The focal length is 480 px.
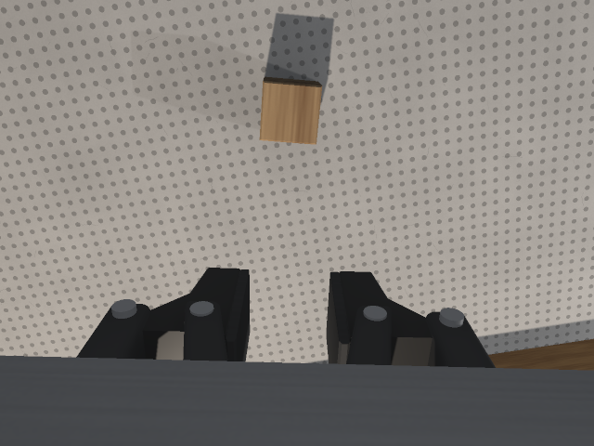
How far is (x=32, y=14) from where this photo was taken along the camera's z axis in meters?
0.29

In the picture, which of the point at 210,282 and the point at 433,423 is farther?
the point at 210,282

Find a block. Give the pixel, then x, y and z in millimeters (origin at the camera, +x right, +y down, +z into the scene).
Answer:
(290, 111), at (-4, -66, 279)

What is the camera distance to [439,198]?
0.34m

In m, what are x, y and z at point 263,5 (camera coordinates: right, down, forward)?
(-0.021, -0.132, 0.290)

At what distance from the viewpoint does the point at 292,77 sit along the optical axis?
30.5cm

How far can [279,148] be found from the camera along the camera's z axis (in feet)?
1.05

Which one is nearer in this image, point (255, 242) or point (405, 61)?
point (405, 61)

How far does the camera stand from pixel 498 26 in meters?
0.30

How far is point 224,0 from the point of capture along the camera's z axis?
11.34 inches

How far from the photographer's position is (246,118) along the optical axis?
31.4cm

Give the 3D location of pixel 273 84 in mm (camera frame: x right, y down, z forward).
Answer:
(-14, -80, 273)

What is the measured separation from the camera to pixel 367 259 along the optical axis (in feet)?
1.16

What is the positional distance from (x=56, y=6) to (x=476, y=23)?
0.844 ft

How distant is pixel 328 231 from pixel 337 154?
2.23 inches

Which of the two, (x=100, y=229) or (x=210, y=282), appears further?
(x=100, y=229)

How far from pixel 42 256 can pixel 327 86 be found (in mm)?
235

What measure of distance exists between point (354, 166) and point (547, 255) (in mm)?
165
